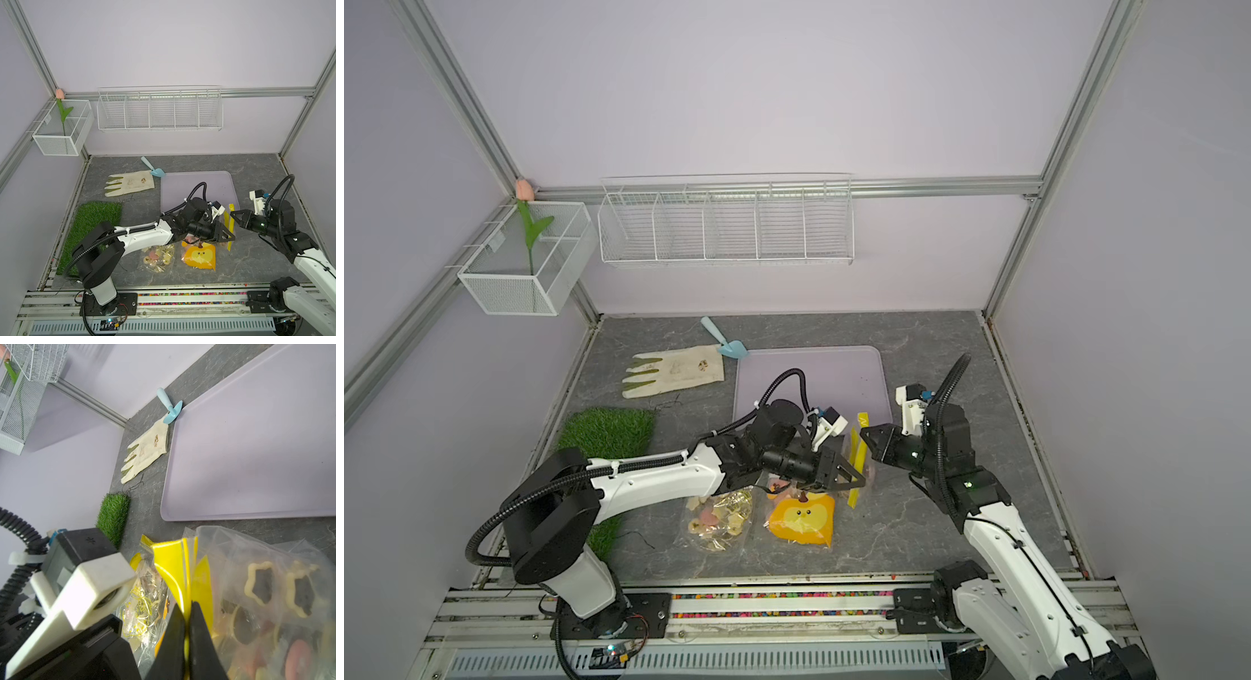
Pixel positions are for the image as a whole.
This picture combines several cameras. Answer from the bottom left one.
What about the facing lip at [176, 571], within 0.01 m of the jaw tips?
Nope.
